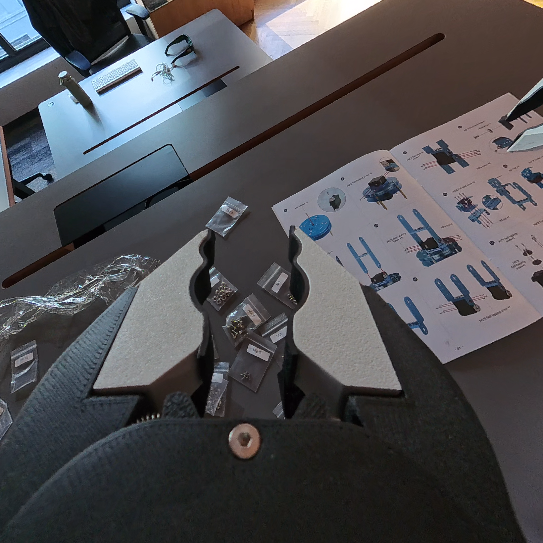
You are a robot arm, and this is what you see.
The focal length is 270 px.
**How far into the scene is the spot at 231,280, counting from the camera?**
38.6 cm

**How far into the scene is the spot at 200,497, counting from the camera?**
4.5 cm

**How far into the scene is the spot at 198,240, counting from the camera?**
11.8 cm

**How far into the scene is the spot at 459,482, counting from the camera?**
5.3 cm

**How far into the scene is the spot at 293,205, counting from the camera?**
41.1 cm

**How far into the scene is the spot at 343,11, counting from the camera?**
233.1 cm

